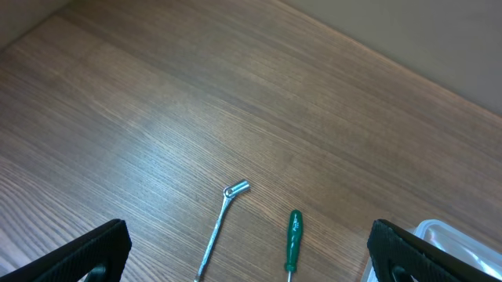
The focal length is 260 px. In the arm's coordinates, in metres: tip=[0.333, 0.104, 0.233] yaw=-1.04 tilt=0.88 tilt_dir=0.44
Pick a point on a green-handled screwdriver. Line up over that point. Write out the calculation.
Green-handled screwdriver: at (295, 227)
Where the gripper would land: (228, 247)
Gap right in the picture: about 0.086 m
Gap up in the picture: about 0.024 m
Picture right, in the arm's axes = (cos(yaw), sin(yaw)) = (cos(-1.04), sin(-1.04)) = (0.506, -0.862)
Picture up, in the arm's axes = (-sin(yaw), cos(yaw)) = (0.862, 0.506)
Move = gap right * picture right + gap up * picture up = 0.086 * (0.506, -0.862) + 0.024 * (0.862, 0.506) = (0.064, -0.062) m
New position = tip + move = (0.333, 0.104) + (0.064, -0.062) = (0.397, 0.042) m
Length of the move = sqrt(0.064^2 + (-0.062)^2) = 0.089 m
Lined up already (within 0.02 m)? 0.089 >= 0.02, so no
